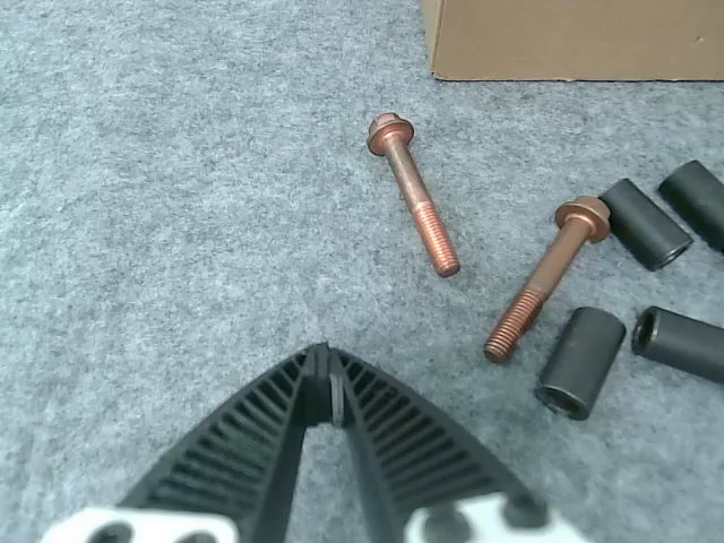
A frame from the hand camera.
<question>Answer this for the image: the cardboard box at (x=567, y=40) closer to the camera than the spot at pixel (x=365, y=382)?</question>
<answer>No</answer>
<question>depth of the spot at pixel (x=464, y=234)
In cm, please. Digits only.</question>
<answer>20.5</answer>
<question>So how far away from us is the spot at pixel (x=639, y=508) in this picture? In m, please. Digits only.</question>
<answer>0.156</answer>
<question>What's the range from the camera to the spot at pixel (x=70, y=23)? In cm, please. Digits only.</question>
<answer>27.0</answer>
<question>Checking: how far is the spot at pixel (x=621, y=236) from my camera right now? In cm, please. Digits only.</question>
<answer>19.8</answer>
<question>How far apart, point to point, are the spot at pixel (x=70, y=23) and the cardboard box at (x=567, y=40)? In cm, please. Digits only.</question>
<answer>25.2</answer>
